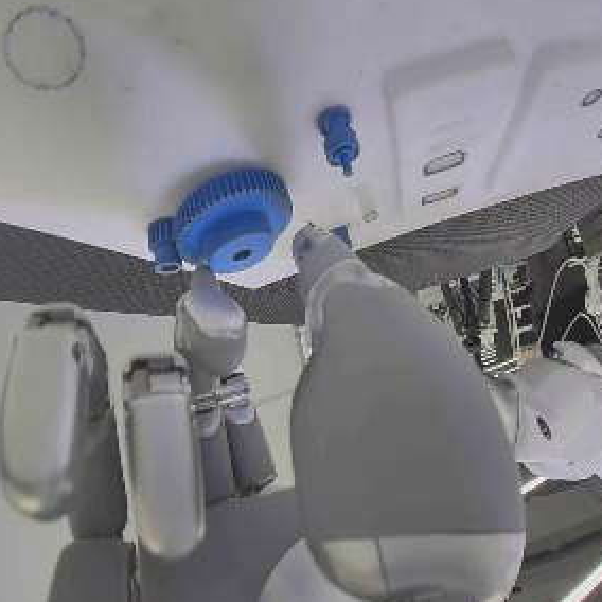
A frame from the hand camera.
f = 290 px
Question: What's the range from the camera to the surface at column 304, row 176? Answer in meters. Digits only.
Answer: 0.144

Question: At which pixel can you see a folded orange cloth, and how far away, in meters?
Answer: not in frame

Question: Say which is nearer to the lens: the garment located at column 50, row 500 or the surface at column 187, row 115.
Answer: not visible

Question: From the camera, how far is the surface at column 213, row 181? Answer in meters. Digits only.
Answer: 0.124

Question: dist the surface at column 119, row 242 to the blue gear located at column 232, row 217? Answer in meters. Digits only.
Answer: 0.079

